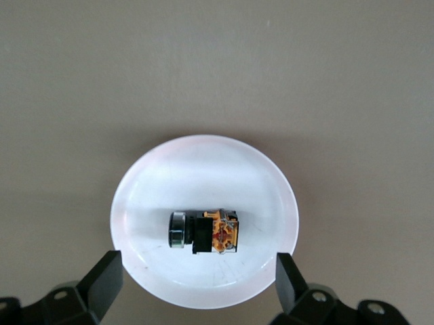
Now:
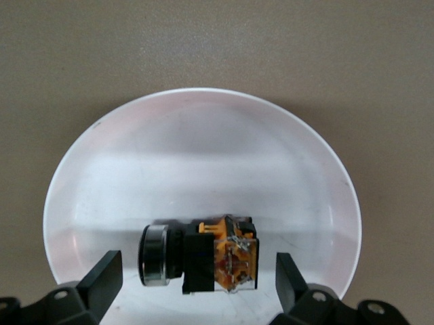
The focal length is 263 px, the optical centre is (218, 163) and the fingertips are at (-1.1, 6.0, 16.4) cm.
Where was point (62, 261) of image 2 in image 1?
[117, 233]
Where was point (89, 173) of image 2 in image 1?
[139, 179]
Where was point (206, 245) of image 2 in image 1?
[208, 224]
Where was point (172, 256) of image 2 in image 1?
[188, 229]
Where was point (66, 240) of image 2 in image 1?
[120, 220]
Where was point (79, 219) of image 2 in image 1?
[128, 207]
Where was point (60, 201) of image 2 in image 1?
[121, 195]
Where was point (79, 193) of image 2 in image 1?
[131, 191]
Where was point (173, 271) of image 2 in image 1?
[188, 238]
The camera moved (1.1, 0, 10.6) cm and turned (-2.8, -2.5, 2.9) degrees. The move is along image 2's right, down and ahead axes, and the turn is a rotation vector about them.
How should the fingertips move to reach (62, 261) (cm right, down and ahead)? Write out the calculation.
Match in image 1: (117, 233)
Lens distortion: small
Without the rotation = (117, 233) rotated by (2.8, 2.5, -2.9) degrees = (134, 223)
Disparity in x = 134 - 62 = 72 px
Pixels from centre = 134 - 218 = -84 px
Depth = (focal length * move right - pixels from centre * move ahead) / disparity = (263 * 1.1 - (-84) * 10.6) / 72 = (289.3 - (-890.4)) / 72 = 1179.7 / 72 = 16.4 cm
Right of the camera = (x - centre x) * depth / focal length = (62 - 218) * 16.4 / 263 = -9.7 cm
Down from the camera = (y - centre y) * depth / focal length = (261 - 163) * 16.4 / 263 = 6.1 cm
Offset = (right, down, depth) - fingertips = (-9.7, 6.1, 16.4) - (-1.1, 6.0, 16.4) = (-8.6, 0.1, 0.0) cm
Is that point where the fingertips would close? no
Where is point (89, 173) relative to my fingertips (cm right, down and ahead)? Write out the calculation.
Match in image 1: (139, 179)
Lens distortion: small
Without the rotation = (139, 179) rotated by (2.8, 2.5, -2.9) degrees = (152, 170)
Disparity in x = 152 - 89 = 63 px
Pixels from centre = 152 - 218 = -66 px
Depth = (focal length * move right - pixels from centre * move ahead) / disparity = (263 * 1.1 - (-66) * 10.6) / 63 = (289.3 - (-699.6)) / 63 = 988.9 / 63 = 15.7 cm
Right of the camera = (x - centre x) * depth / focal length = (89 - 218) * 15.7 / 263 = -7.7 cm
Down from the camera = (y - centre y) * depth / focal length = (173 - 163) * 15.7 / 263 = 0.6 cm
Offset = (right, down, depth) - fingertips = (-7.7, 0.6, 15.7) - (-1.1, 6.0, 16.4) = (-6.6, -5.4, -0.7) cm
Is that point where the fingertips would close? no
